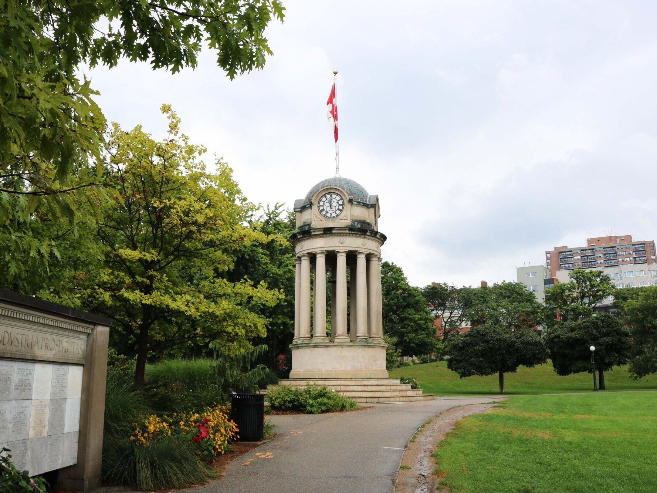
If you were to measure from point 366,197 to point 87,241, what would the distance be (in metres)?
21.5

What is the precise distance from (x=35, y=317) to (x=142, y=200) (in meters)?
7.08

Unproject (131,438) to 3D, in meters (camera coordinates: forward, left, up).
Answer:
(8.13, 3.02, -2.95)

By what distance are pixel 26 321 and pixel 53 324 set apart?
50 cm

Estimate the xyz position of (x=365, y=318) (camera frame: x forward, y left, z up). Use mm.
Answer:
(28274, -1998, -3872)

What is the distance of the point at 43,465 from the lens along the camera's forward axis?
6338mm

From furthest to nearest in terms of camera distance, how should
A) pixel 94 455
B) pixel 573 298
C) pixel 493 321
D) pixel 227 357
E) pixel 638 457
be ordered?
pixel 493 321 → pixel 573 298 → pixel 227 357 → pixel 638 457 → pixel 94 455

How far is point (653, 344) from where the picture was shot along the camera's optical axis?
143ft

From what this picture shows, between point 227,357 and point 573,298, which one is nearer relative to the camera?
point 227,357

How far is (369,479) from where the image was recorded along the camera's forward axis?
7912mm

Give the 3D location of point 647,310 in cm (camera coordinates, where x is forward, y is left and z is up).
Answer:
(4564, -2761, -556)

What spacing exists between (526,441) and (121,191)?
1169cm

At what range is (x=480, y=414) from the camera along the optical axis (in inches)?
676

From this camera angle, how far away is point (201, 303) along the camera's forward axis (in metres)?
12.3

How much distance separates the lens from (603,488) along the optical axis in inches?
273

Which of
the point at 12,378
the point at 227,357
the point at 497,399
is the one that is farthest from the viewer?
the point at 497,399

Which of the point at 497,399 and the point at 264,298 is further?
the point at 497,399

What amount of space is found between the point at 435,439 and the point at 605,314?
35.7m

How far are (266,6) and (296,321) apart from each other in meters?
24.7

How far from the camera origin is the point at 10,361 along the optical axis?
5.84m

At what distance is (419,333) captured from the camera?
179 feet

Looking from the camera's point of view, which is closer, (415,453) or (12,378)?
(12,378)

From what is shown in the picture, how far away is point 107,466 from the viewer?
25.0ft
